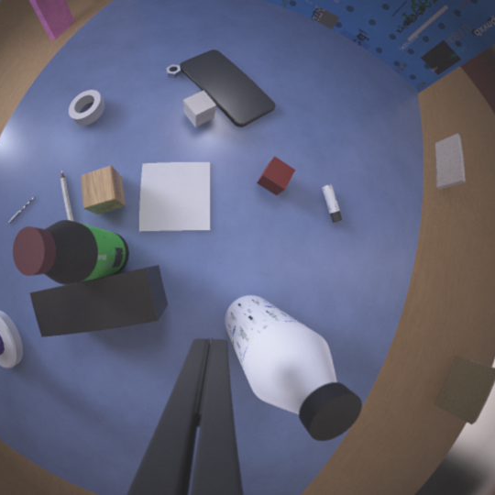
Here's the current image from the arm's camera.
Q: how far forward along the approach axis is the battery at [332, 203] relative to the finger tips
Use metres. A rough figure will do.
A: The axial distance from the jaws to the battery at [332, 203] is 0.21 m.
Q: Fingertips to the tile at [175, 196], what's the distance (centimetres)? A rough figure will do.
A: Straight-line range from the fingertips to the tile at [175, 196]: 20 cm.
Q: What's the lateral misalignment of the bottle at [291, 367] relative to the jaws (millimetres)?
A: The left/right displacement of the bottle at [291, 367] relative to the tool tip is 42 mm to the right.
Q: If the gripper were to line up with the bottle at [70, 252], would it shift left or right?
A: The bottle at [70, 252] is positioned to the gripper's left.
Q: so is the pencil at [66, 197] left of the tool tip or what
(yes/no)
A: Yes.
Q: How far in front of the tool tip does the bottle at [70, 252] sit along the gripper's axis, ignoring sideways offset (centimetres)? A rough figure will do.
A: The forward distance from the fingertips along the approach axis to the bottle at [70, 252] is 4 cm.
